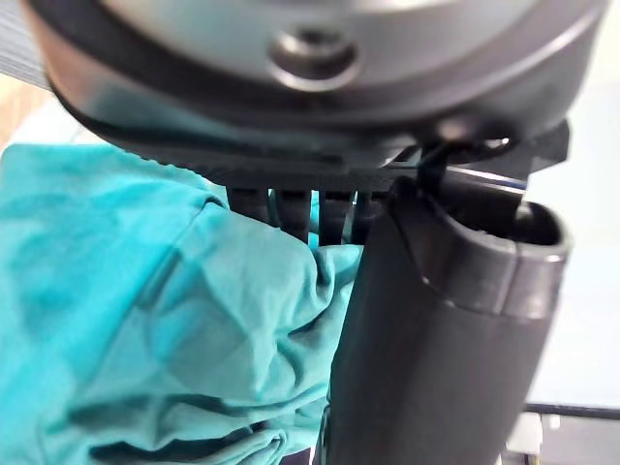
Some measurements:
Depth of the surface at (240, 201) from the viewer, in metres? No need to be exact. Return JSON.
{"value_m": 0.09}

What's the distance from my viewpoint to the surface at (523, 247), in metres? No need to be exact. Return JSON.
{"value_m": 0.04}

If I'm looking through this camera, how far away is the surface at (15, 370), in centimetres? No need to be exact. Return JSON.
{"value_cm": 9}

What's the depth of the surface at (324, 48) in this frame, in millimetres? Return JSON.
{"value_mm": 39}

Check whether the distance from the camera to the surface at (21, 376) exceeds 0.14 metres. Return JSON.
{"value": false}

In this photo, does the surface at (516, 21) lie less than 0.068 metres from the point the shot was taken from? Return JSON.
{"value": true}

